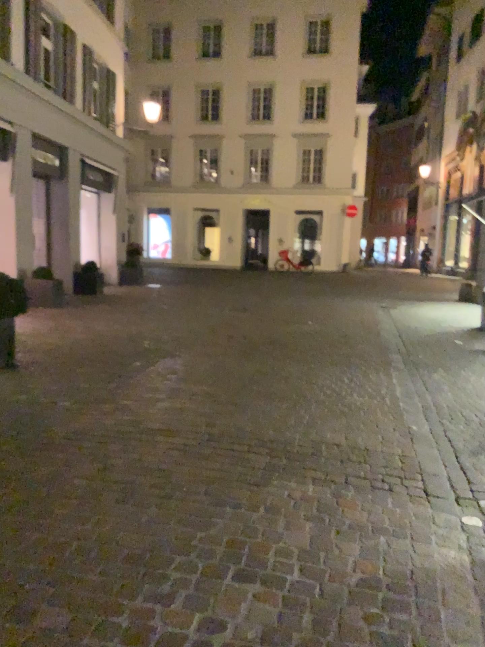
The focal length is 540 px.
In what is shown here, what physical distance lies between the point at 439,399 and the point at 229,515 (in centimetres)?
280

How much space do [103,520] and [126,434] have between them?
3.67ft

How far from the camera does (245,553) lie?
2352 millimetres

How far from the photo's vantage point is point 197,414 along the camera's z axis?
13.5 ft

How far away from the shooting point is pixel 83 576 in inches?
85.7

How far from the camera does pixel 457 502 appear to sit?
2939 millimetres

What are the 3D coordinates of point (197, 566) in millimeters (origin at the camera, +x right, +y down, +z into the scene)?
(-185, 1039, 2254)

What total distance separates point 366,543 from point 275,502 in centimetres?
52

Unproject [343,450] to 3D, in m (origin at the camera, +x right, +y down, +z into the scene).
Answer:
(0.67, 0.88, 3.58)

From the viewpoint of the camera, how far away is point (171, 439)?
3.62 meters

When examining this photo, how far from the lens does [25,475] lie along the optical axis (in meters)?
3.08

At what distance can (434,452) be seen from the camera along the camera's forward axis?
364cm

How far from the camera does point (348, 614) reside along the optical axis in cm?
203

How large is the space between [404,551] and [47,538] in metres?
1.61

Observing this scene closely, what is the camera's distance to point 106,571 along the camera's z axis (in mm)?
2209

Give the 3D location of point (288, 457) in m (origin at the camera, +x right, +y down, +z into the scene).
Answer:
(0.29, 0.89, 3.41)
